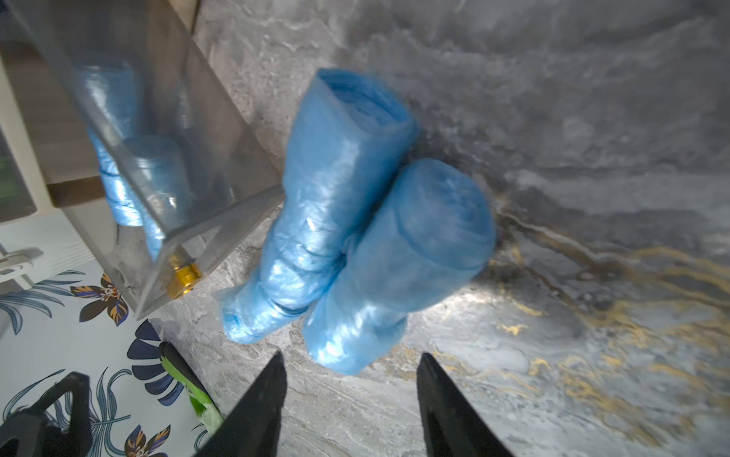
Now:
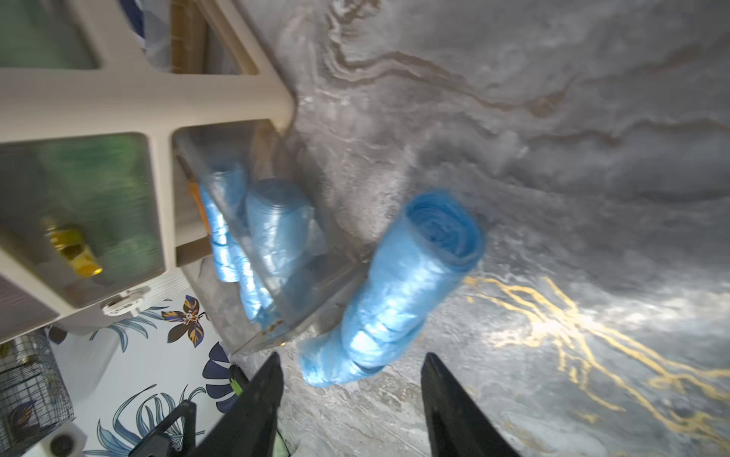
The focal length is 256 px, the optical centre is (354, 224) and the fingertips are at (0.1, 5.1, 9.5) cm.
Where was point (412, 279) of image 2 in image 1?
[327, 166]
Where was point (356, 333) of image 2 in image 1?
[274, 264]
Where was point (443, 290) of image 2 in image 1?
[362, 176]
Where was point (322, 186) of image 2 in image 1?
[239, 96]
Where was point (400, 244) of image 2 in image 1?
[309, 115]
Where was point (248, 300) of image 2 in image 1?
[154, 247]
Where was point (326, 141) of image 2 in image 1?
[240, 28]
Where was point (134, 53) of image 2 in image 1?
out of view
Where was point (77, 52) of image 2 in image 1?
out of view
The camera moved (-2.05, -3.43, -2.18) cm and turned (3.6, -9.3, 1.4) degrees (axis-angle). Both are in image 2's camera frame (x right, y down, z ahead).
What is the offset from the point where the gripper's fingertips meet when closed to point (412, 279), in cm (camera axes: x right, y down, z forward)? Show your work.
Same point in image 1: (327, 166)
Lens distortion: small
With the camera's turn undone = (327, 166) rotated by (-3.6, 9.3, -1.4) degrees = (368, 183)
Disparity in y = 183 - 279 = -96 px
Pixels from centre = 183 - 224 = -41 px
Depth = (focal length * move down - pixels from centre * move ahead) / disparity = (256 * (-3.43) - (-41) * (-2.18)) / (-96) = (-878.08 - 89.38) / (-96) = -967.46 / (-96) = 10.1 cm
Right of the camera ~ 2.3 cm
Down from the camera ~ 2.0 cm
From the fingertips = (right, down, depth) - fingertips = (2.3, 2.0, 10.1) - (0.1, 5.1, 9.5) = (2.2, -3.1, 0.6) cm
Is that point where the fingertips would close? no
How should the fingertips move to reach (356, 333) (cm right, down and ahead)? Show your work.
Same point in image 1: (274, 264)
Lens distortion: small, but non-square pixels can throw off triangulation
Depth ~ 14.6 cm
Right of the camera ~ 0.2 cm
Down from the camera ~ 5.8 cm
From the fingertips = (right, down, depth) - fingertips = (0.2, 5.8, 14.6) - (0.1, 5.1, 9.5) = (0.1, 0.7, 5.1) cm
Is that point where the fingertips would close? no
